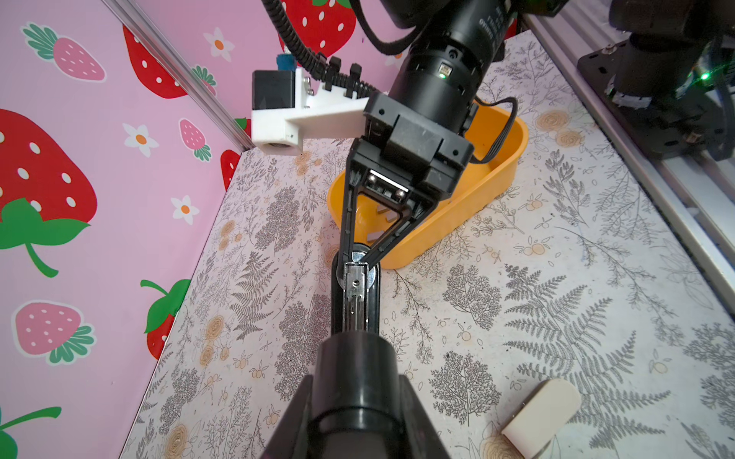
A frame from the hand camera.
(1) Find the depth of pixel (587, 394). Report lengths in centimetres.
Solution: It's roughly 21.5 centimetres from the lens.
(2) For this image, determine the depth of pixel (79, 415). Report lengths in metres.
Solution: Close to 0.377 metres.
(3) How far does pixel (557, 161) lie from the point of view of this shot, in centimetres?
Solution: That's 32.5 centimetres.
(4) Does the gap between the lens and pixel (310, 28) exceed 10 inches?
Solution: Yes.
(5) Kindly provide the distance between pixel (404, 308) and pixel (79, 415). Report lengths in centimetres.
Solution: It's about 49.9 centimetres.
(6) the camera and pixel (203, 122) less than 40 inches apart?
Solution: Yes.
